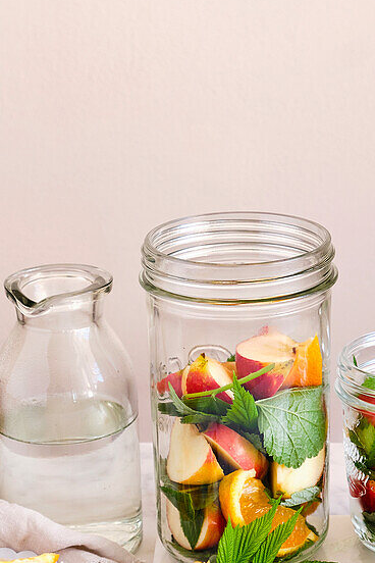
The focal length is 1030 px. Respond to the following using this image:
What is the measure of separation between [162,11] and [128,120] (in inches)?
6.8

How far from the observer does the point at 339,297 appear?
1.68 m

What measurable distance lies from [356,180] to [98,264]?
0.44 meters

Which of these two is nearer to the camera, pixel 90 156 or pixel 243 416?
pixel 243 416

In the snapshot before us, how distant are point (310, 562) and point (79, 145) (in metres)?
0.99

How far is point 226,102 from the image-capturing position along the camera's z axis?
162 cm

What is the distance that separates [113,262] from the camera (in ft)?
5.50

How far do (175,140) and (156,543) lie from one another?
33.3 inches

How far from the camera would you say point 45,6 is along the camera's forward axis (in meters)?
1.59

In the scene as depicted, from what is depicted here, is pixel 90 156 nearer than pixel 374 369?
No

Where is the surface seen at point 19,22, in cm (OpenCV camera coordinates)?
(-26, -40, 160)

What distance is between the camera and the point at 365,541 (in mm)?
870

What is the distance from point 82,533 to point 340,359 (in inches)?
10.3

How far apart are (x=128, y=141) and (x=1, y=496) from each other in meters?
0.83

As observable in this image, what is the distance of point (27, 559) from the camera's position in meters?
0.81

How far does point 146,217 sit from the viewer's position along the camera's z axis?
1.66 m

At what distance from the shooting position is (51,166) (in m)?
1.65

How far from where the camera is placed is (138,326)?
1.69 metres

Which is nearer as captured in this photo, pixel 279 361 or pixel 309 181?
pixel 279 361

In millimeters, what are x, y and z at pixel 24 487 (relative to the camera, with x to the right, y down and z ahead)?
(-143, 181, 903)

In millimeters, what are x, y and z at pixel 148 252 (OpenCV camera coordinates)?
(-32, -23, 837)
